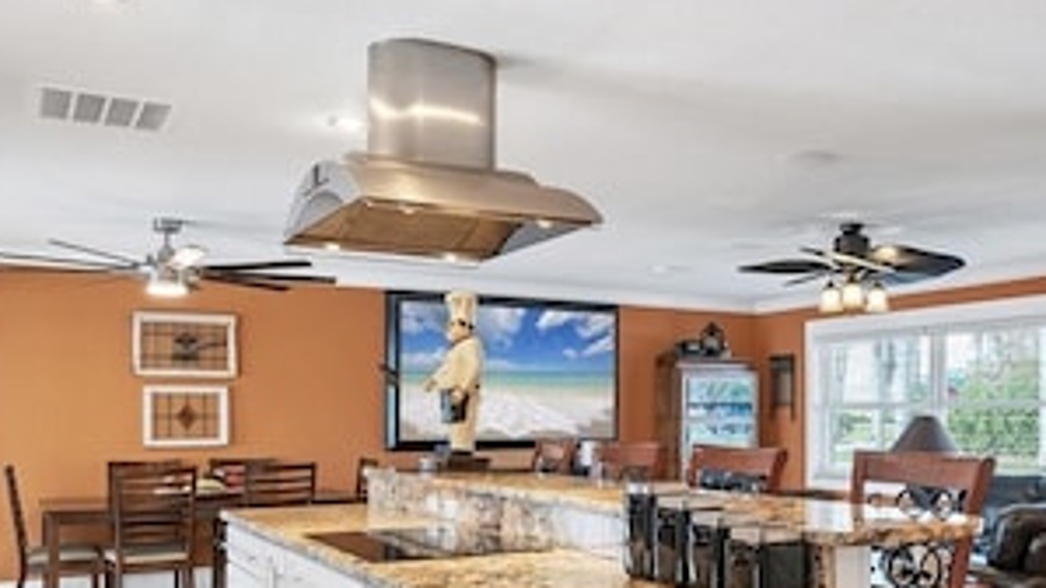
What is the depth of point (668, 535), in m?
2.404
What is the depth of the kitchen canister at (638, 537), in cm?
250.7
